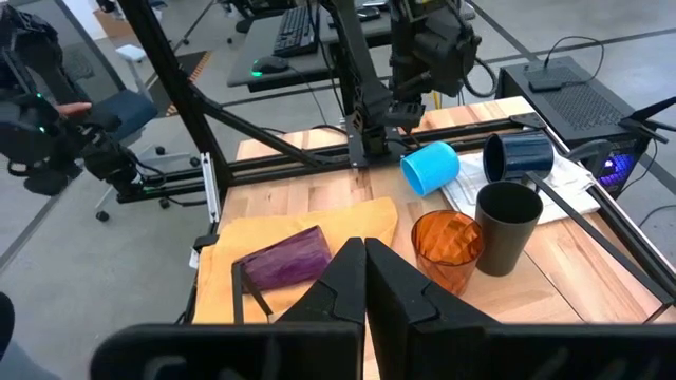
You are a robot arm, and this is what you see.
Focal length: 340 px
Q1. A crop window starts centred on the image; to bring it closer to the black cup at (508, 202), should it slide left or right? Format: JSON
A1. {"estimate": "right"}

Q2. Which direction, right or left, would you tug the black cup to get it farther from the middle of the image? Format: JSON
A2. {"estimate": "right"}

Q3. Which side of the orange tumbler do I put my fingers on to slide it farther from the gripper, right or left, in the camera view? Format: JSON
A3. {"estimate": "left"}

